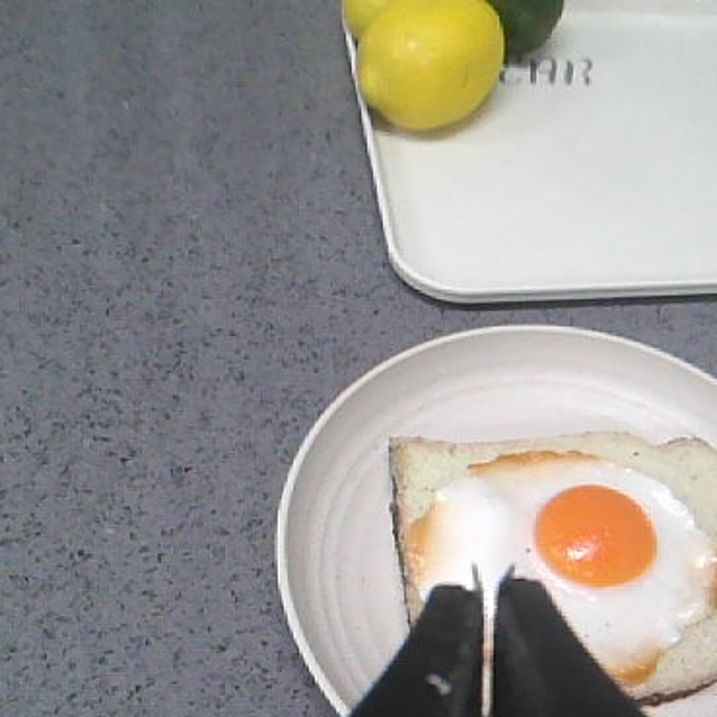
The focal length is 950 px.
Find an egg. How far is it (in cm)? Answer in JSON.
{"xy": [576, 523], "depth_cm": 32.5}
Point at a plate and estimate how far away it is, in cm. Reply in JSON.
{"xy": [490, 383], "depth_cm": 38.5}
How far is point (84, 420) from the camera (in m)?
0.359
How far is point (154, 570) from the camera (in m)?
0.324
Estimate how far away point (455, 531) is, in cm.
31.8
